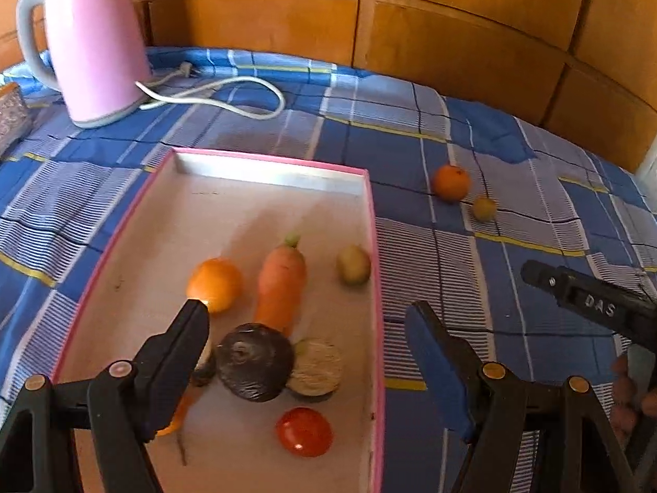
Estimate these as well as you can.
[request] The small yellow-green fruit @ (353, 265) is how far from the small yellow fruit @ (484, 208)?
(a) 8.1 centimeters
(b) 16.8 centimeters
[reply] (b) 16.8 centimeters
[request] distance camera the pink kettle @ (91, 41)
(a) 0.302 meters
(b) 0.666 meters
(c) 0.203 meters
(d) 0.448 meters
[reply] (a) 0.302 meters
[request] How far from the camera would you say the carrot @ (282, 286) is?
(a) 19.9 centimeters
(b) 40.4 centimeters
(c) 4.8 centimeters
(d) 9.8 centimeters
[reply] (a) 19.9 centimeters
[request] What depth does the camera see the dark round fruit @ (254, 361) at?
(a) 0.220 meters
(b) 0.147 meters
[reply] (b) 0.147 meters
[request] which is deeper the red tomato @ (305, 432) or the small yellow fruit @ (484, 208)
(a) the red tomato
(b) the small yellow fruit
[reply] (b) the small yellow fruit
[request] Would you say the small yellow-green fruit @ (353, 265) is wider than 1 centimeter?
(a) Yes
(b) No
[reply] (a) Yes
